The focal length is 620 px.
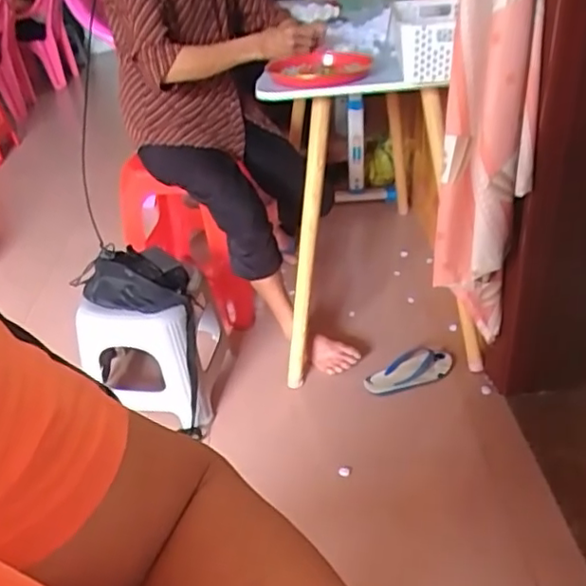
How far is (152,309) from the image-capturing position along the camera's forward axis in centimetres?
130.7

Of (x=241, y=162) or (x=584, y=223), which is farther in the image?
(x=241, y=162)

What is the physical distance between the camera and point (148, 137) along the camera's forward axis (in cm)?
149.5

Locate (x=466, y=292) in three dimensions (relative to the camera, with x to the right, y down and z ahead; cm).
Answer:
(40.0, -0.1, 141.7)

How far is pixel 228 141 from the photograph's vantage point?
158.1 cm

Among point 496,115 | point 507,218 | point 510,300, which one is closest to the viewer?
point 496,115

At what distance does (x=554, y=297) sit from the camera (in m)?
1.356

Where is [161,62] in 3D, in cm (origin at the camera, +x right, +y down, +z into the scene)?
(-27.7, -48.7, 130.1)

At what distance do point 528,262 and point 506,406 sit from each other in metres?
0.356

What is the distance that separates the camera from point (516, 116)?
1096mm

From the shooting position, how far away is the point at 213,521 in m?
0.285

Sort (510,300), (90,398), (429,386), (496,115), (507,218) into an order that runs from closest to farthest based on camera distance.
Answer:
(90,398) < (496,115) < (507,218) < (510,300) < (429,386)

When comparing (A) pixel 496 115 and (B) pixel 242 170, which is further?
(B) pixel 242 170

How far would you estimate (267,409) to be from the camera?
1550 mm

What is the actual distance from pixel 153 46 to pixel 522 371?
44.25 inches

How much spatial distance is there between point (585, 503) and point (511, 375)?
334 millimetres

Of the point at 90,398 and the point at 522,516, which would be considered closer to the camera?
the point at 90,398

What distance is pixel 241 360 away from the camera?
1.658m

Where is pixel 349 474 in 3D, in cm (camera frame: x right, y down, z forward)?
(12.6, 40.7, 138.2)

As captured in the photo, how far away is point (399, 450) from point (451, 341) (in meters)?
0.458

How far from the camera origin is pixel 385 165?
257.3 centimetres

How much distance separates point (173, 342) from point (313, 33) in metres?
0.786

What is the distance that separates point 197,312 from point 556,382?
0.857 meters
